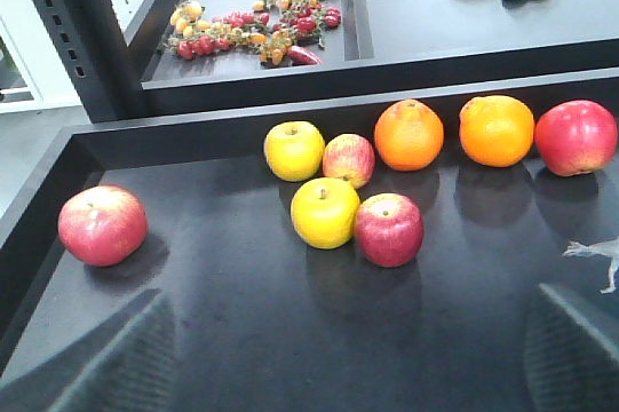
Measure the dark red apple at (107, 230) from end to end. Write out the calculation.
Physical span ≈ 8.9 cm
Edges: (78, 193), (127, 255)
Span in the image = √((127 - 78)² + (255 - 193)²) = 79 px
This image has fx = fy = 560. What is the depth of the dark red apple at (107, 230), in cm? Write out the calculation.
Distance from the camera = focal length · physical span / span in the image = 560 · 8.9 / 79 = 63.1 cm
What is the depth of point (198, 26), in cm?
113.0
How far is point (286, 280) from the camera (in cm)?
62.6
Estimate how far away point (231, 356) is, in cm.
55.7
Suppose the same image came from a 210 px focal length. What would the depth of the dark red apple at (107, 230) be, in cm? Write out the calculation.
Distance from the camera = focal length · physical span / span in the image = 210 · 8.9 / 79 = 23.7 cm
